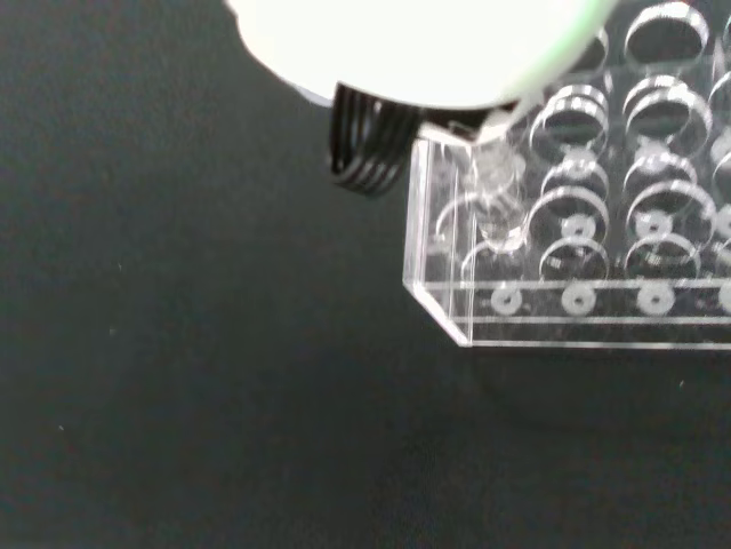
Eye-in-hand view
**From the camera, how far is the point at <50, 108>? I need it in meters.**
0.348 m

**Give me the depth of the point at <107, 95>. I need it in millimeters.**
338 mm

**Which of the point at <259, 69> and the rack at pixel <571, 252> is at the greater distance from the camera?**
The point at <259, 69>

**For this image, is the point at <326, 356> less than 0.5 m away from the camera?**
Yes

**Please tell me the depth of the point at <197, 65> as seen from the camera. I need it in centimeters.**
32.5 cm

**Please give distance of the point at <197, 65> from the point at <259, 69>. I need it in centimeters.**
3.4 cm

